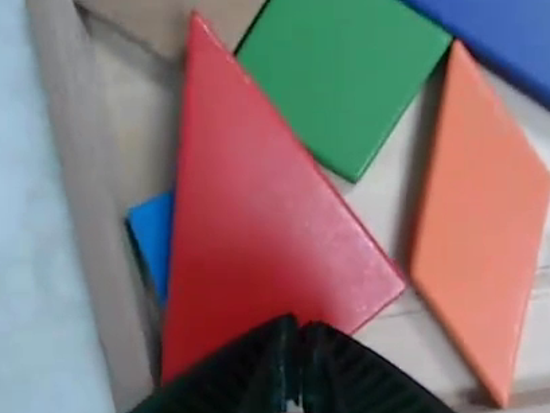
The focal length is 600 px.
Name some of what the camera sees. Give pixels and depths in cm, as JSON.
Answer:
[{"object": "square wooden tray", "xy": [51, 105], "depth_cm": 14.2}, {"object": "big red triangle", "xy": [253, 233], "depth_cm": 13.0}, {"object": "green square", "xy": [340, 51], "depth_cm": 12.9}, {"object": "orange parallelogram", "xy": [482, 219], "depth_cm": 12.6}]

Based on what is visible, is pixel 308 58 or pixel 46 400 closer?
pixel 308 58

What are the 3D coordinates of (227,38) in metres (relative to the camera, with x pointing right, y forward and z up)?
(-0.010, 0.135, 0.036)

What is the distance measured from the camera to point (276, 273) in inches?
5.14

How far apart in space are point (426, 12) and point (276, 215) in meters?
0.05

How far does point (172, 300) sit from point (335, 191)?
4.3cm

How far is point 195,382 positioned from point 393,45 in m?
0.08

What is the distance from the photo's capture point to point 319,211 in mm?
128

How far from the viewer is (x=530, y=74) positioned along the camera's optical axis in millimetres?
125

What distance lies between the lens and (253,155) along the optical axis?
0.13 metres

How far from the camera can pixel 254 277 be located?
0.13 meters

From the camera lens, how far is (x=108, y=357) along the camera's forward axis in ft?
0.47

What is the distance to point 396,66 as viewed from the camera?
0.13m

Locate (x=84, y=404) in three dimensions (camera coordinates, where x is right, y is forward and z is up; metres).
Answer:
(-0.046, 0.150, -0.048)

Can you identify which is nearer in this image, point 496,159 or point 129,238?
point 496,159

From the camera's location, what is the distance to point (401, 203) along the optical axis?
13.8cm

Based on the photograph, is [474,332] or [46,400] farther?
[46,400]
